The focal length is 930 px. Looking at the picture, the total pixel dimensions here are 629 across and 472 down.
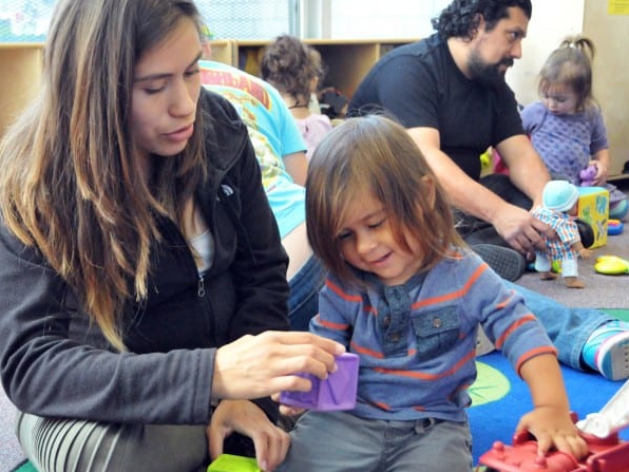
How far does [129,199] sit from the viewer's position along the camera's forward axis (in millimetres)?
1140

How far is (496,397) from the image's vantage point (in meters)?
1.72

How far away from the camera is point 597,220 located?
3.03 m

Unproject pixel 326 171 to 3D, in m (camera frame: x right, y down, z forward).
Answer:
(0.02, -0.08, 1.23)

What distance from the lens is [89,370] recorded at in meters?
1.09

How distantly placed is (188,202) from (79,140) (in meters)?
0.21

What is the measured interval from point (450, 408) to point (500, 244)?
1.41 metres

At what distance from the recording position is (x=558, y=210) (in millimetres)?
2538

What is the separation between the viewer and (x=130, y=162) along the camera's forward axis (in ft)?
3.68

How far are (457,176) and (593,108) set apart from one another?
139 centimetres

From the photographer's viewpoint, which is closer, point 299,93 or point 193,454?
point 193,454

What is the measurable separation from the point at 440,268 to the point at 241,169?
0.33 m

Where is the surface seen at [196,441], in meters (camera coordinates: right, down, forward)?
(-0.15, 0.27, 1.19)

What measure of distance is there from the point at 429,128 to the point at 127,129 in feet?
4.37

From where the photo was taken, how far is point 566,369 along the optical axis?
1882 mm

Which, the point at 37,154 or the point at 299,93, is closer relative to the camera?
the point at 37,154

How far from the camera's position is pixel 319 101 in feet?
12.4

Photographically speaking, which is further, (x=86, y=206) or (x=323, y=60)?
(x=323, y=60)

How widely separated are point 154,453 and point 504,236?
1399 millimetres

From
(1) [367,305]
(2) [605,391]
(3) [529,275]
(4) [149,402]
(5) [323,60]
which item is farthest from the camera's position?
(5) [323,60]

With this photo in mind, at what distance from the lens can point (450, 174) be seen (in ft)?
7.65

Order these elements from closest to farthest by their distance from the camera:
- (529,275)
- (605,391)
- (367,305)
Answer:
(367,305)
(605,391)
(529,275)

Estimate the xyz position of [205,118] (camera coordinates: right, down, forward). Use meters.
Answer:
(-0.16, -0.17, 1.32)
